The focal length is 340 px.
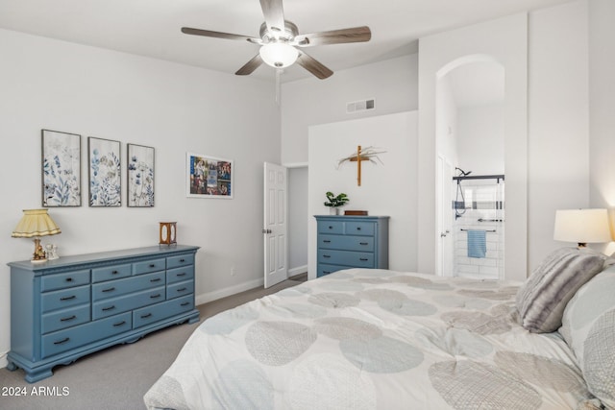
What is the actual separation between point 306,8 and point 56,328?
3442mm

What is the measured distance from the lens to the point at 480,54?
11.8 feet

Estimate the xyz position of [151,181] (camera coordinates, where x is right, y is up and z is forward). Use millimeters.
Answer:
(-1810, 267, 3951)

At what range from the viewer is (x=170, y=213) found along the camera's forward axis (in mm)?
4164

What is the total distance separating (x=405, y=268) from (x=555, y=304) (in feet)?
9.43

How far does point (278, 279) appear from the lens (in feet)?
18.1

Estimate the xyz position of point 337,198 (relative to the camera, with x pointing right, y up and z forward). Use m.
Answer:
(0.42, 0.09, 4.68)

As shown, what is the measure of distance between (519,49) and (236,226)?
13.2 feet

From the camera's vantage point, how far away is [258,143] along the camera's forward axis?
17.5 ft

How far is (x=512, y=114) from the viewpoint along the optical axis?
11.3 ft

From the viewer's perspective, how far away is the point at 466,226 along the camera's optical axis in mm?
5668

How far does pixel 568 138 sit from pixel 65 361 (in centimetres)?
478

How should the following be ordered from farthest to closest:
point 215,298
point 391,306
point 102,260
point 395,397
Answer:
1. point 215,298
2. point 102,260
3. point 391,306
4. point 395,397

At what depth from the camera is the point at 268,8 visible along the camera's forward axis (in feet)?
7.12

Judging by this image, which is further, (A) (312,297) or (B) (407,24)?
(B) (407,24)

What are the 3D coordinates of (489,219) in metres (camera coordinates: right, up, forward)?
(2.95, -0.23, 5.52)

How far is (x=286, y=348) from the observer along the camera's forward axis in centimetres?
136

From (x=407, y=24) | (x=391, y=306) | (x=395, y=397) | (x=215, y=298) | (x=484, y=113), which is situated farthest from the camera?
(x=484, y=113)

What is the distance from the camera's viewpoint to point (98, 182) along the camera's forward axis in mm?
3459

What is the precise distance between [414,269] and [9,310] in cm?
409

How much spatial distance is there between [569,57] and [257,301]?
3.62m

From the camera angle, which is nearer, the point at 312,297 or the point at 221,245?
the point at 312,297
